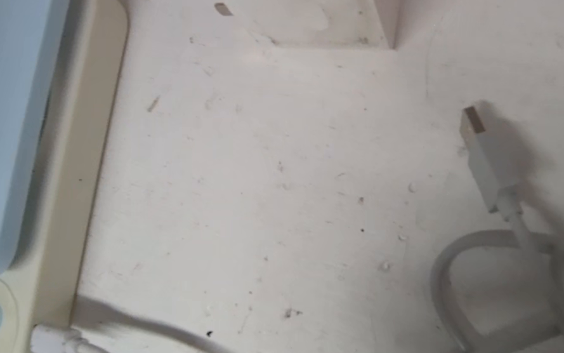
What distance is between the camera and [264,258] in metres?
0.17

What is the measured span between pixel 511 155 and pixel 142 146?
0.15 meters

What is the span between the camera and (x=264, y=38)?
176 millimetres

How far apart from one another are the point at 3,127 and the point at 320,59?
126mm

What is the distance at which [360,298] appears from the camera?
15.0 cm

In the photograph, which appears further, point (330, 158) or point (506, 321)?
point (330, 158)

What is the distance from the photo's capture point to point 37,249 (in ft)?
0.61

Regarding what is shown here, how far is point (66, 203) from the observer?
0.19m

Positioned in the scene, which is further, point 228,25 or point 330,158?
point 228,25

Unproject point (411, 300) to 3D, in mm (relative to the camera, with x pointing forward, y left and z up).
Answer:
(143, -46, -41)

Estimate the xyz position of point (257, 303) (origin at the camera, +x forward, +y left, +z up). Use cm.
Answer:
(16.6, 0.8, -4.6)

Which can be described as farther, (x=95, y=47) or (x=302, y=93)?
(x=95, y=47)

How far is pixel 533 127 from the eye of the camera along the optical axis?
139 millimetres

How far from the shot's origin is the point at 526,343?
0.408ft

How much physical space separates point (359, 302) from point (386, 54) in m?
0.09

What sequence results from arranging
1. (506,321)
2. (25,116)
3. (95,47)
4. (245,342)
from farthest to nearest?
(95,47), (25,116), (245,342), (506,321)

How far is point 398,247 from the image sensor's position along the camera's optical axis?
0.489 ft

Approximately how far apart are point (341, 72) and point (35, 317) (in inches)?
5.92

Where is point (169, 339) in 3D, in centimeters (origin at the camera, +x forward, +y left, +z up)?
(17.8, 4.3, -6.2)

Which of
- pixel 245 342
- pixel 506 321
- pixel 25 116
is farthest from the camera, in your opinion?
pixel 25 116

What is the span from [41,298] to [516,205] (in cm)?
18.3

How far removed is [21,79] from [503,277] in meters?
0.20

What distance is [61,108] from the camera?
195 millimetres
